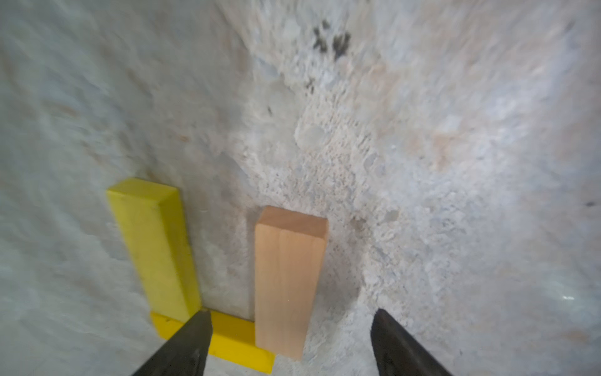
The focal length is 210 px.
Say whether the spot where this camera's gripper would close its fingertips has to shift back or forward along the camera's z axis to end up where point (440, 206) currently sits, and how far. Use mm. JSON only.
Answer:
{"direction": "back", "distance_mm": 20}

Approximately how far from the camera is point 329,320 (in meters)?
0.118

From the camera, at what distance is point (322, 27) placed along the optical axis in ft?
0.194

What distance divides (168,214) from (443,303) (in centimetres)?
13.0

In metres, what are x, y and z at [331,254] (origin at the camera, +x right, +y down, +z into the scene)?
(0.018, 0.025, 0.095)

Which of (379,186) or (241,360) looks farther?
(241,360)

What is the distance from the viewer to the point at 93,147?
0.096 meters

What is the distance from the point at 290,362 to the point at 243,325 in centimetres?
4.7

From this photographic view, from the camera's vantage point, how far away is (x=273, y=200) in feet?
0.291

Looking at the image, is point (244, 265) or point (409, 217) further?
point (244, 265)

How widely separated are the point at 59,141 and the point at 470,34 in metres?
0.162

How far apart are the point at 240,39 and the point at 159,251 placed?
0.305 ft

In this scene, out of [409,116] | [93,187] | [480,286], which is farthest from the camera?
[93,187]

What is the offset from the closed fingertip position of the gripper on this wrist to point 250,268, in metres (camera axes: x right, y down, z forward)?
(-0.022, -0.015, 0.016)

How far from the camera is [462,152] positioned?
6.6 cm

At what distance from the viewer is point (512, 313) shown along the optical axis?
8.9 cm

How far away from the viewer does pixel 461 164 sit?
6.8 centimetres

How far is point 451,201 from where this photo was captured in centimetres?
7.3

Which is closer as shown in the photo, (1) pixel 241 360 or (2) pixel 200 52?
(2) pixel 200 52

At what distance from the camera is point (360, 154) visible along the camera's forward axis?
0.239 ft

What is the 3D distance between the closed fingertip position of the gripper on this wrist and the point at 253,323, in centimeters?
5.5

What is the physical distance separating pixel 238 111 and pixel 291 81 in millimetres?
21

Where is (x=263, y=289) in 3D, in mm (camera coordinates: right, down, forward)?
(-13, 39, 95)

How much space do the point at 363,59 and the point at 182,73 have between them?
0.060 m

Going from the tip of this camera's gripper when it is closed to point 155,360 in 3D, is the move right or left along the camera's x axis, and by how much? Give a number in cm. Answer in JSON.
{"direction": "left", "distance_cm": 4.2}

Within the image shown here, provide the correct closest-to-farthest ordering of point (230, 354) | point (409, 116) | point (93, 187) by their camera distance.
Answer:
point (409, 116), point (93, 187), point (230, 354)

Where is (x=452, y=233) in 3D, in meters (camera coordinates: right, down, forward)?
(0.060, 0.013, 0.079)
